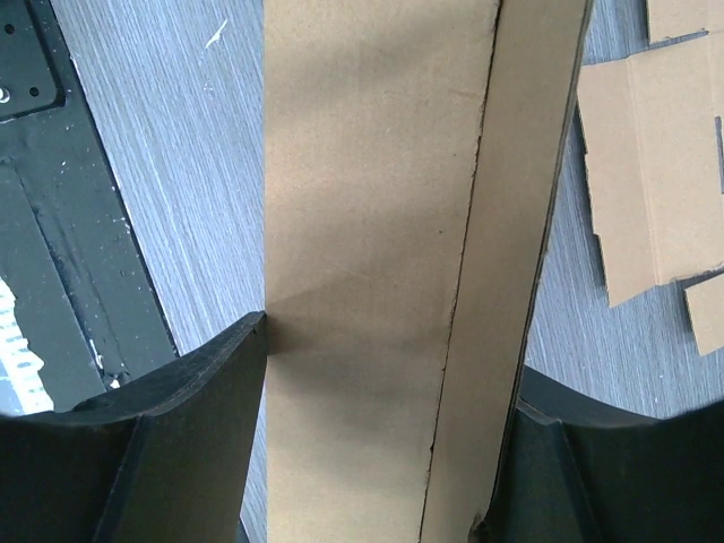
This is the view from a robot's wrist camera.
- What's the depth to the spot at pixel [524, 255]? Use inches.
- Maybe 3.0 inches.
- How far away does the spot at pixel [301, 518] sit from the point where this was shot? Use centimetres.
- Estimated at 16.3 centimetres.
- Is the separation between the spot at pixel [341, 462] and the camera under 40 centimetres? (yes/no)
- Yes.
